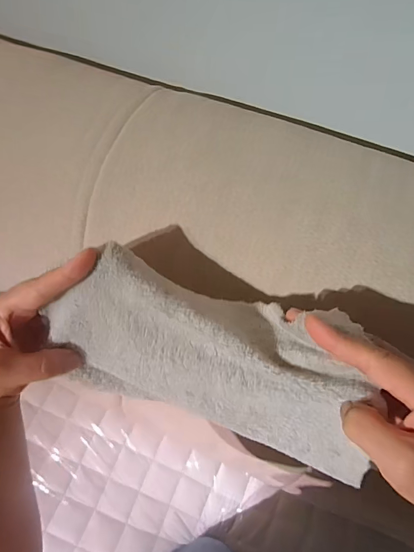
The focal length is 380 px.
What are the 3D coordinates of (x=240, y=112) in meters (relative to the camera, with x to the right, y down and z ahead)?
(0.031, -0.154, 0.359)

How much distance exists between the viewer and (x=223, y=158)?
0.33 m

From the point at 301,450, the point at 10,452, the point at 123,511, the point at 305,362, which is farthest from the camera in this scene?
the point at 123,511

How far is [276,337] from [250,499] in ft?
2.20

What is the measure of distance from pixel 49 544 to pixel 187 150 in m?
0.83

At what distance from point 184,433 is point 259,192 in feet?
2.17

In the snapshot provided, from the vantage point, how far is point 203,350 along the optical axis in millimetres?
284

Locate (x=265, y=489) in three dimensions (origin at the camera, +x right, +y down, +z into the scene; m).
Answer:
(0.123, 0.454, 0.809)

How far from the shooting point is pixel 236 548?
2.583ft

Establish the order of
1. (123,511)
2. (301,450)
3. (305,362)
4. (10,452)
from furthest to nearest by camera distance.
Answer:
(123,511), (10,452), (301,450), (305,362)

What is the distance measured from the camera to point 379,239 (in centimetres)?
29.4

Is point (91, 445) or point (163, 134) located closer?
point (163, 134)

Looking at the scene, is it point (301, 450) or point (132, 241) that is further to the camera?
point (132, 241)

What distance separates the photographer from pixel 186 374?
284mm

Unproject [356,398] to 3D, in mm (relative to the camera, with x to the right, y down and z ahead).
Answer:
(99, 80, 250)

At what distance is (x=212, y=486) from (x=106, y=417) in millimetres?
274

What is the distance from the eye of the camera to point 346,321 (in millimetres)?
255

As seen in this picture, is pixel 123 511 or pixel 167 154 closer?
pixel 167 154

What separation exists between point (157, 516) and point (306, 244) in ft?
2.47

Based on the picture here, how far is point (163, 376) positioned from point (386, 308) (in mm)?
178

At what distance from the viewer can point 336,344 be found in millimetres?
236

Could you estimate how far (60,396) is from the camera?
882 millimetres

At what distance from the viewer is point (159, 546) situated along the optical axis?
2.577 ft
